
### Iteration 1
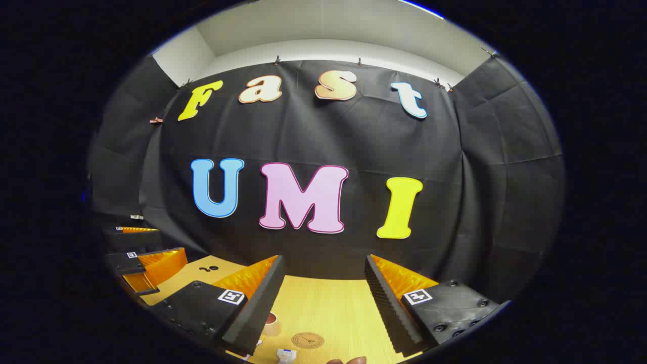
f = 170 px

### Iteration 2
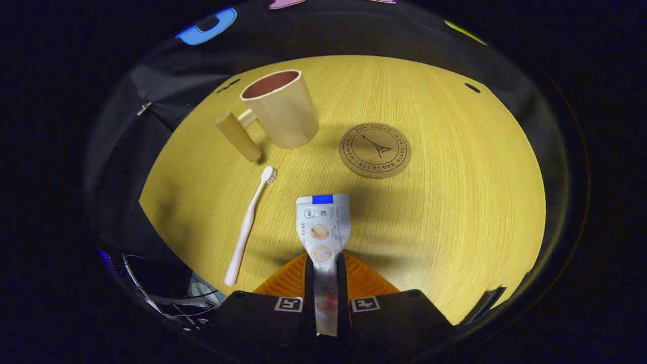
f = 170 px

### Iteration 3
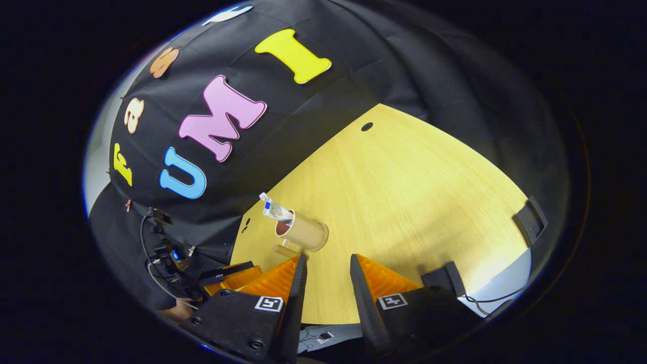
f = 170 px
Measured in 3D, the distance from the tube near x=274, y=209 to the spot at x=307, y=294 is 24.0 cm.
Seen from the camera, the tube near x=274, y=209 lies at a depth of 32.6 cm.
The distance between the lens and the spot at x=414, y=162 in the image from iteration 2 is 17.9 cm.
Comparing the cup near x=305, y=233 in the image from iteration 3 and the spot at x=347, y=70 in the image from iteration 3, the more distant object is the spot at x=347, y=70 in the image from iteration 3.
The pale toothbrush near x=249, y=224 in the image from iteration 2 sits 18.6 cm from the camera.
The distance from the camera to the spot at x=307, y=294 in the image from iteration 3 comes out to 30.3 cm.
